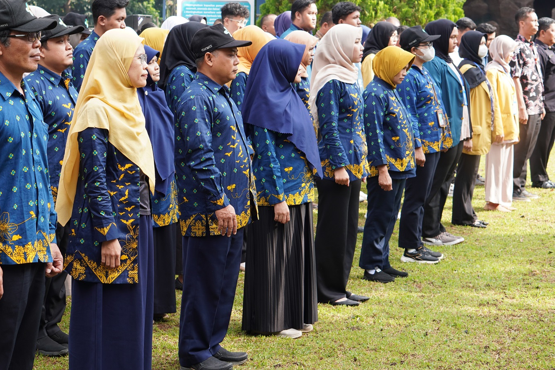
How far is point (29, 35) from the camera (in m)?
5.44
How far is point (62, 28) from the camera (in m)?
7.62
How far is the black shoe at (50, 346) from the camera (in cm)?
768.0
